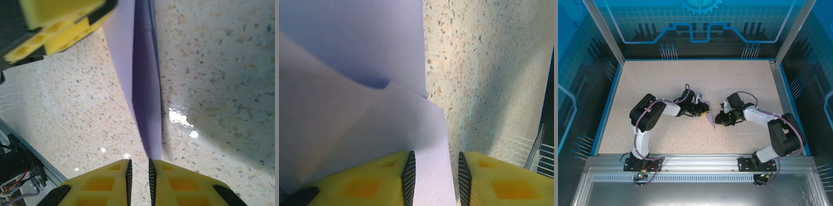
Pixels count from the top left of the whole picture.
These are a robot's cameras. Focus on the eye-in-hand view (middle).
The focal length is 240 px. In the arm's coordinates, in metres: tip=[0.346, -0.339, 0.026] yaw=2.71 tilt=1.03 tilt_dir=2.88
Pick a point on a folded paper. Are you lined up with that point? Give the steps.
Folded paper: pixel (327, 50)
Going straight down, the gripper lands at: (402, 149)
Offset right in the image ≈ -0.028 m
Offset up in the image ≈ 0.047 m
Image right, in the arm's axes = (cos(yaw), sin(yaw)) = (cos(2.71), sin(2.71)) = (-0.908, 0.418)
Image up, in the arm's axes = (-sin(yaw), cos(yaw)) = (-0.418, -0.908)
Move = offset right × image right + offset up × image up = -0.028 × (-0.908, 0.418) + 0.047 × (-0.418, -0.908) = (0.006, -0.054) m
New position = tip + move = (0.346, -0.339) + (0.006, -0.054) = (0.352, -0.393) m
Length of the move = √(0.006² + (-0.054)²) = 0.054 m
Lined up (within 0.02 m)? 0.054 ≥ 0.02, so no
